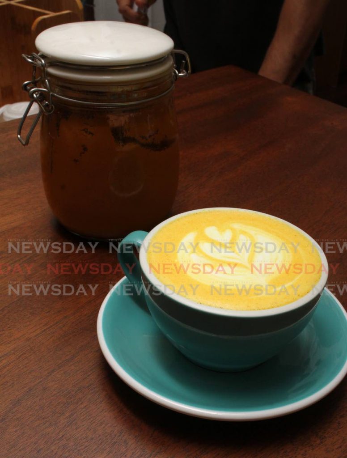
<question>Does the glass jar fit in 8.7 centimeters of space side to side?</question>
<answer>Nope.</answer>
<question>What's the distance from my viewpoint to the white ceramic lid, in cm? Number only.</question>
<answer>51.1</answer>
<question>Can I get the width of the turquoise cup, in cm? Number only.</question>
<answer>10.8</answer>
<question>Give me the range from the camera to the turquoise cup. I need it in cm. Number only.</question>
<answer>42.1</answer>
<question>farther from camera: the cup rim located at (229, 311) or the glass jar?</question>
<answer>glass jar</answer>
